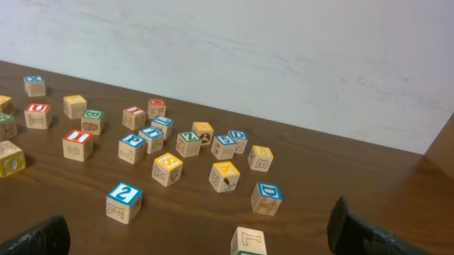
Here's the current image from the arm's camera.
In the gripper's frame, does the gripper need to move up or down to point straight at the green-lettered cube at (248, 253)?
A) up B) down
B
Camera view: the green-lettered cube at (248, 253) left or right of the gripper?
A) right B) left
A
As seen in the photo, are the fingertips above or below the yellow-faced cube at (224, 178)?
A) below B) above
A
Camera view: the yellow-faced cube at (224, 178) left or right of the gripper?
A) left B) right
B
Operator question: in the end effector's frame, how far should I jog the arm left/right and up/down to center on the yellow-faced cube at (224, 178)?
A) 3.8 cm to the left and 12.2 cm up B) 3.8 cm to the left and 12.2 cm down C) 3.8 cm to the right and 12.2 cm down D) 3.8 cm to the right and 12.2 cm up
C
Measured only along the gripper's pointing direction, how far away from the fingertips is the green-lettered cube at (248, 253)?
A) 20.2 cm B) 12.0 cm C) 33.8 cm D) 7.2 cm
B
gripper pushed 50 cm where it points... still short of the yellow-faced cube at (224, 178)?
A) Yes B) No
B
